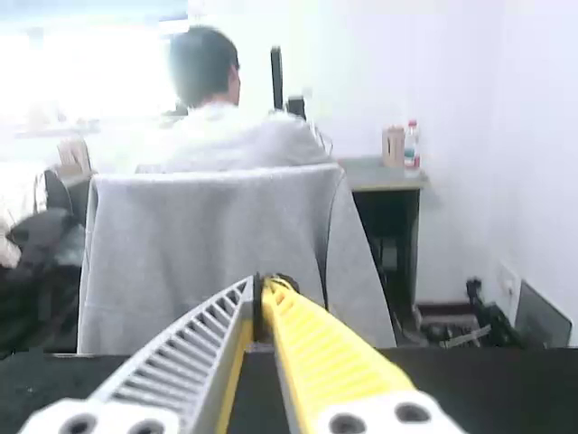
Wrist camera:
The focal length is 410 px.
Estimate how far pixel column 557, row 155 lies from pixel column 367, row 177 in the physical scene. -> 778 mm
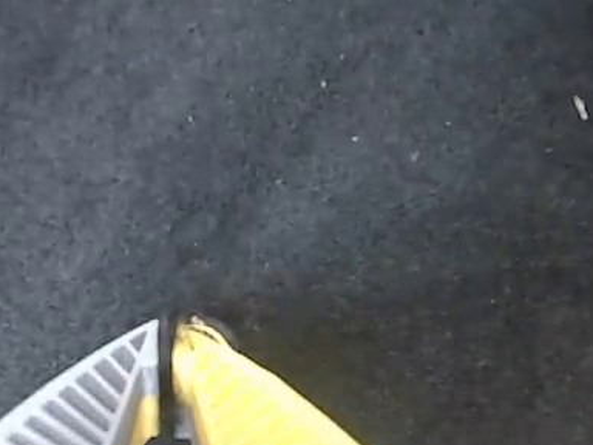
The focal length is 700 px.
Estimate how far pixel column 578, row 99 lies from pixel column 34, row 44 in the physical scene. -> 90 mm
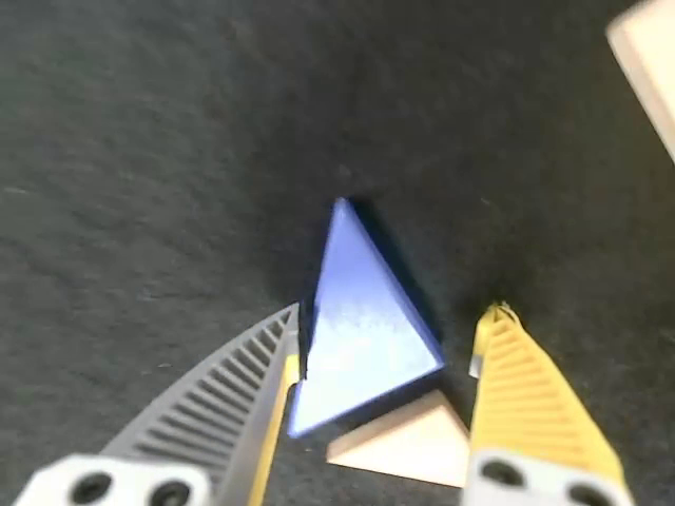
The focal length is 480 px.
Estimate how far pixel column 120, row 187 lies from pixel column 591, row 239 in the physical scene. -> 109 mm
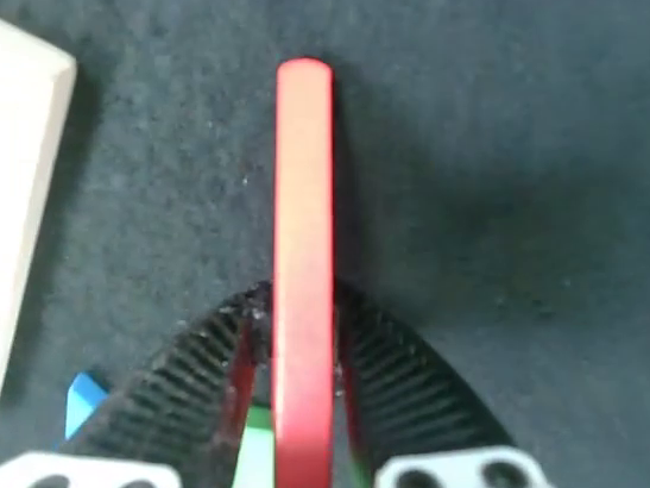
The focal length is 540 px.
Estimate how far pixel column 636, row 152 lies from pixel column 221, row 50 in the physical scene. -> 77 mm
